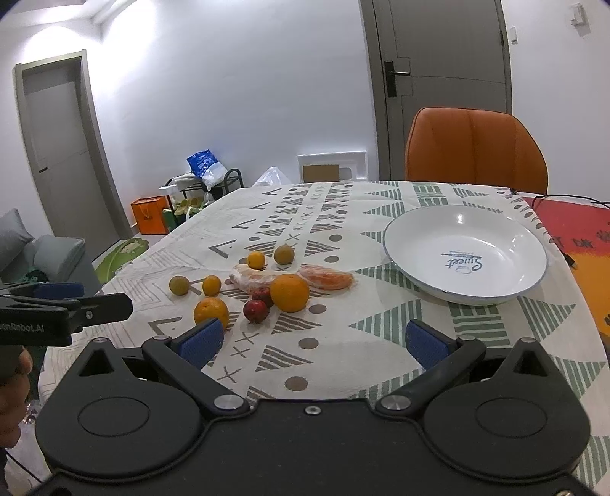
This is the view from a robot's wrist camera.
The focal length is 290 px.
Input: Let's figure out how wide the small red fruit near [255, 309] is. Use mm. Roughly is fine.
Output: 25
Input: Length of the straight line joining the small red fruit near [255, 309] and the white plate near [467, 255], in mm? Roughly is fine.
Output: 263
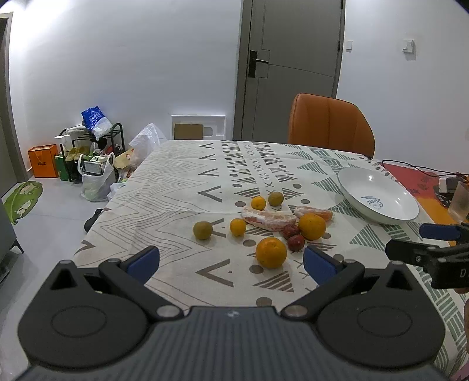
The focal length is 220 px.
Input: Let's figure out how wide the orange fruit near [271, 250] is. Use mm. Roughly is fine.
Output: 37
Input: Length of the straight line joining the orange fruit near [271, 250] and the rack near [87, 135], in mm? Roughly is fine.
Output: 1979
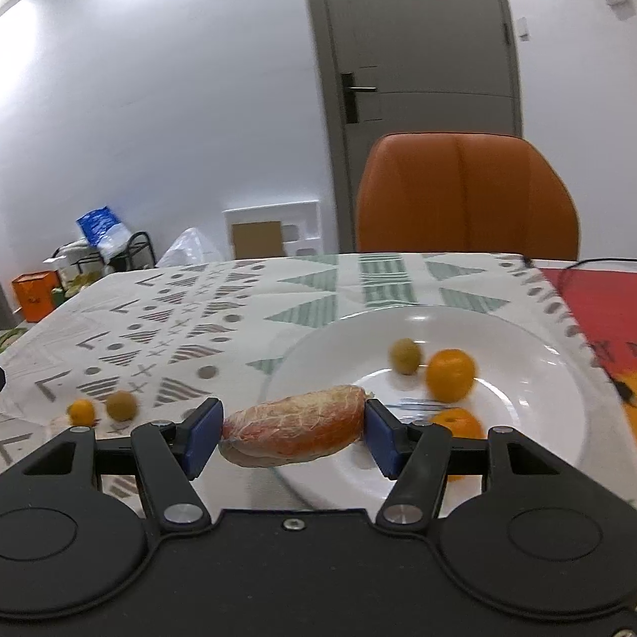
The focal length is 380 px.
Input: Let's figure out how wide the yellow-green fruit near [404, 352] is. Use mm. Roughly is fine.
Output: 25
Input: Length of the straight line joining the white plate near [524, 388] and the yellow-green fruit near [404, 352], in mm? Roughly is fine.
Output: 93
